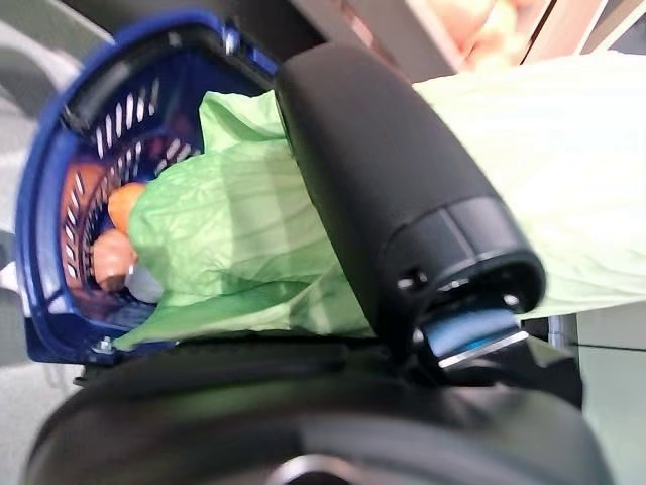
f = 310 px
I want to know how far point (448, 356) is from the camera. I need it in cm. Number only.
5.6
